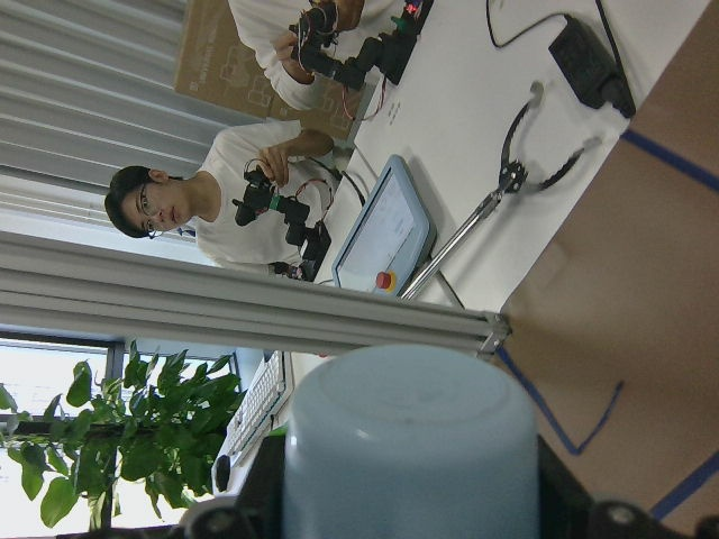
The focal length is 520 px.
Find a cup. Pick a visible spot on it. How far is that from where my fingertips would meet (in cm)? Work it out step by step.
Where the fingertips would meet: at (400, 457), depth ≈ 16.0 cm
Cup: at (410, 449), depth ≈ 10.0 cm
Ahead = object depth − fingertip depth = 10.0 − 16.0 = -6.0 cm
Right of the fingertips ≈ -0.2 cm
Down from the fingertips ≈ -2.3 cm
Total distance = √(ahead² + right² + down²) = √((-6.0)² + (-0.2)² + (-2.3)²) = 6.4 cm
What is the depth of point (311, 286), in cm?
47.3
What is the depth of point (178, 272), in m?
0.415
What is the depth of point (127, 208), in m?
1.337
